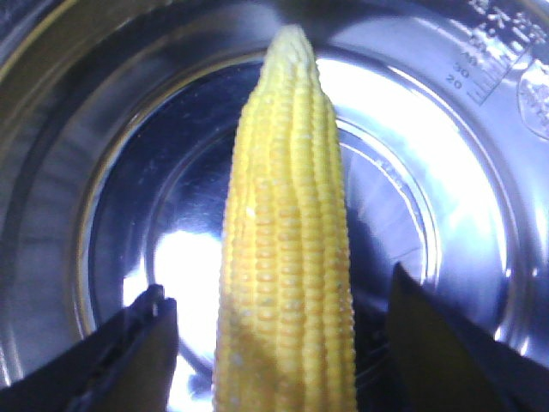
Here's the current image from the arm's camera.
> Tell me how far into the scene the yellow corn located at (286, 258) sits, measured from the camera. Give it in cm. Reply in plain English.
From the viewpoint of this photo, the yellow corn located at (286, 258) is 14.3 cm away.
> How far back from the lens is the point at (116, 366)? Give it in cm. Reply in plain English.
Measured from the camera, the point at (116, 366) is 8.6 cm away.
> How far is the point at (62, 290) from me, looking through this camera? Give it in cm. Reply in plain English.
In this image, the depth of the point at (62, 290) is roughly 17.8 cm.
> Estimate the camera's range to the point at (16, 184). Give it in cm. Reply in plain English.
The depth of the point at (16, 184) is 16.2 cm.
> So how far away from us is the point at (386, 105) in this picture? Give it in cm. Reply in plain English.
From the viewpoint of this photo, the point at (386, 105) is 19.4 cm away.
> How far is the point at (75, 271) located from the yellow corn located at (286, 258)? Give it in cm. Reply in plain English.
Taking depth into account, the point at (75, 271) and the yellow corn located at (286, 258) are 9.9 cm apart.
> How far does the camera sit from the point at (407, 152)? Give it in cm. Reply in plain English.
From the viewpoint of this photo, the point at (407, 152) is 19.7 cm away.
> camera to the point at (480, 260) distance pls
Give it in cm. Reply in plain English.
The depth of the point at (480, 260) is 17.9 cm.
